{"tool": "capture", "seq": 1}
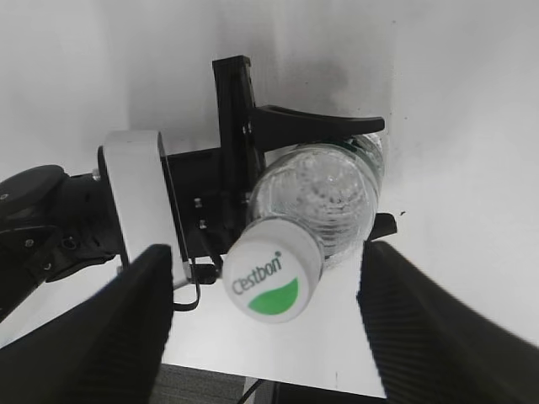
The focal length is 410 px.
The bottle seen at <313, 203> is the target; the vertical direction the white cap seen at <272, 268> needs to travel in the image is up.
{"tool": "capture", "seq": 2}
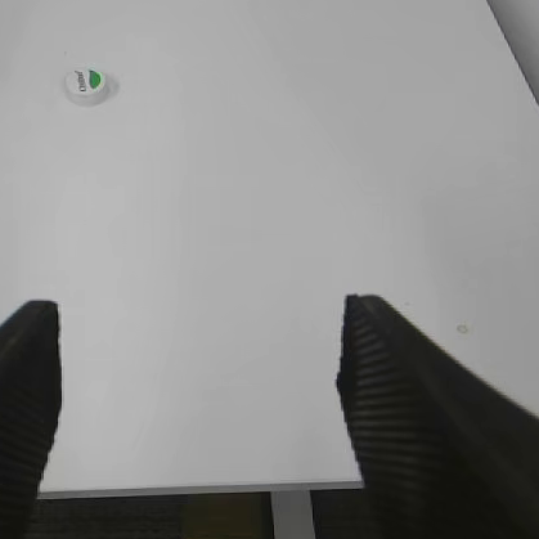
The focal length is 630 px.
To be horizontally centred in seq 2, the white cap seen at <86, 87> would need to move right.
